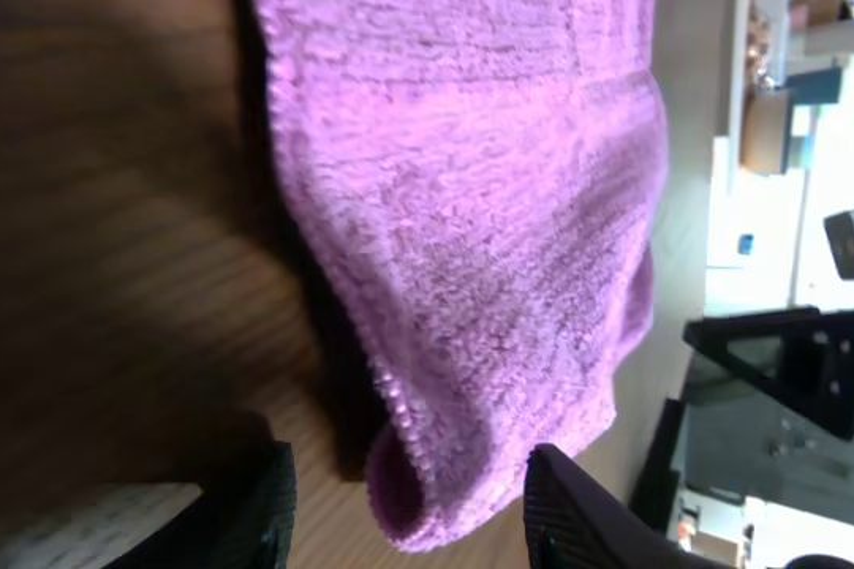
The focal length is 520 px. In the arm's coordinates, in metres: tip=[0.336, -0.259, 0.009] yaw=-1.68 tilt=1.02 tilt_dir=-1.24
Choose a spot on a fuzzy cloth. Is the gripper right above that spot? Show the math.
Fuzzy cloth: pixel (468, 120)
Going straight down, the gripper lands at: (318, 442)
Error right in the picture ≈ 0.054 m
Error up in the picture ≈ 0.075 m
Picture right, in the arm's axes = (cos(yaw), sin(yaw)) = (cos(-1.68), sin(-1.68)) = (-0.109, -0.994)
Picture up, in the arm's axes = (-sin(yaw), cos(yaw)) = (0.994, -0.109)
Move = error right * picture right + error up * picture up = 0.054 * (-0.109, -0.994) + 0.075 * (0.994, -0.109) = (0.069, -0.062) m
Target = tip + move = (0.336, -0.259) + (0.069, -0.062) = (0.405, -0.321) m
Length of the move = sqrt(0.069^2 + (-0.062)^2) = 0.093 m
Lined up (within 0.02 m)? 0.093 >= 0.02, so no
